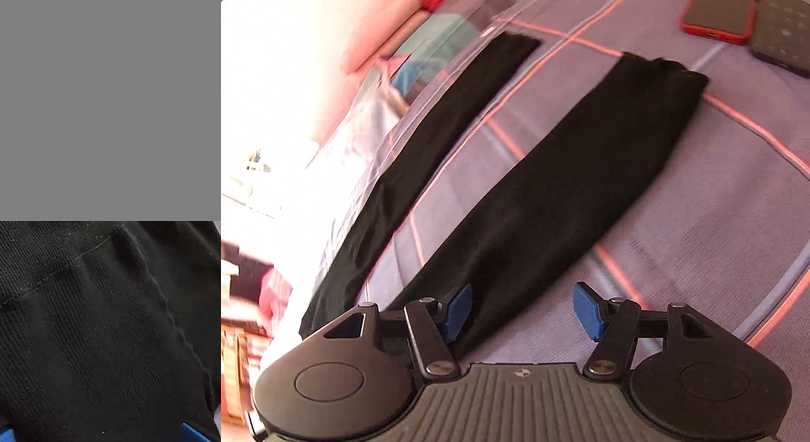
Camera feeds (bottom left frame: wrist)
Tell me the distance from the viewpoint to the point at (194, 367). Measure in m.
0.242 meters
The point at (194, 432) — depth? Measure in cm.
11.8 centimeters
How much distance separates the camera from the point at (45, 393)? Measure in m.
0.144 meters
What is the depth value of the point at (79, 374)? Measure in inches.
6.5 inches
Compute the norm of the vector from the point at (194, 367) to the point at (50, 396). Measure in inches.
5.9 inches
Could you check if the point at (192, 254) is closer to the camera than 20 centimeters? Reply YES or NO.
NO
